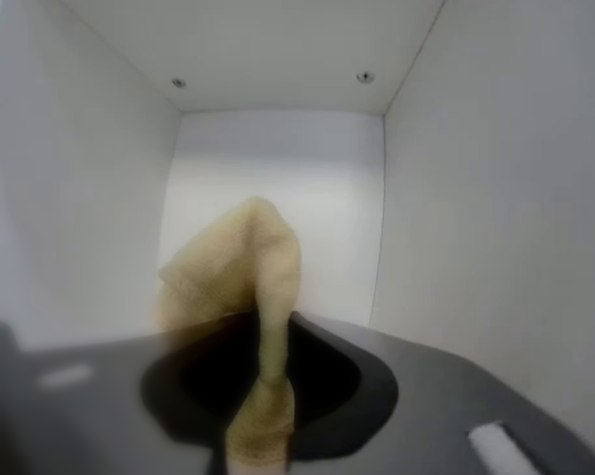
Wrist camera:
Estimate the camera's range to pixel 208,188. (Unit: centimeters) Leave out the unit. 20.8
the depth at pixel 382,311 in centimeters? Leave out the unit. 16.7
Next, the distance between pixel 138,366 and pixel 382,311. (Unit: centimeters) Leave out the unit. 17.6
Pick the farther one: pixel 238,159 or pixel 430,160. pixel 238,159
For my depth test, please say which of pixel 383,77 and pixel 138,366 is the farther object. pixel 383,77
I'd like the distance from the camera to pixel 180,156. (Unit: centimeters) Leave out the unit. 20.9
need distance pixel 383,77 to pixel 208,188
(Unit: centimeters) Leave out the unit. 20.9
